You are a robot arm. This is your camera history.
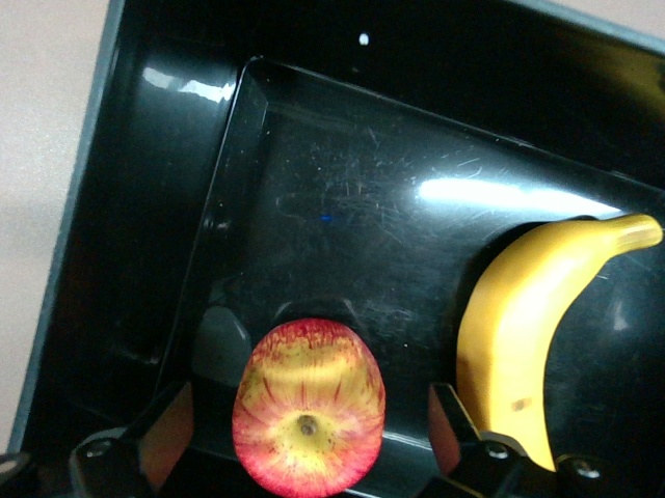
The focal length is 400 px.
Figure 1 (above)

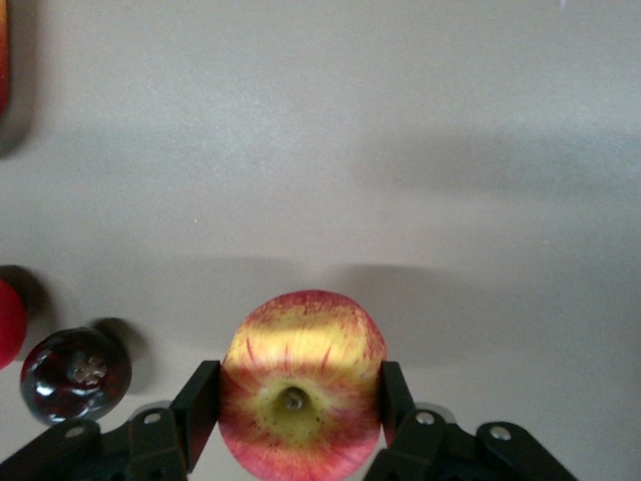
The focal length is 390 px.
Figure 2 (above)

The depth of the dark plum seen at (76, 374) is 22.8 centimeters.
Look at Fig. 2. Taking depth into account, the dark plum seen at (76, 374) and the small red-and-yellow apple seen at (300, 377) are 16.9 centimeters apart.
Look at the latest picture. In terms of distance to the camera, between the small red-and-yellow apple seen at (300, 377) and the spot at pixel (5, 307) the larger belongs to the spot at pixel (5, 307).
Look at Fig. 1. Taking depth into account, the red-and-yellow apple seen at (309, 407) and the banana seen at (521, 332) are 10.4 centimeters apart.
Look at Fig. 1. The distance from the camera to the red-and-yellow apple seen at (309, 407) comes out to 15.8 centimeters.
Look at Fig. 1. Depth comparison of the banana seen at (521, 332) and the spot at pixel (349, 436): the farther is the banana seen at (521, 332).
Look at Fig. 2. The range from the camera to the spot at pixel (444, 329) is 23.9 centimeters.
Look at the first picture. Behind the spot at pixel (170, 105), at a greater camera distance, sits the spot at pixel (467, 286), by 7.2 centimeters.
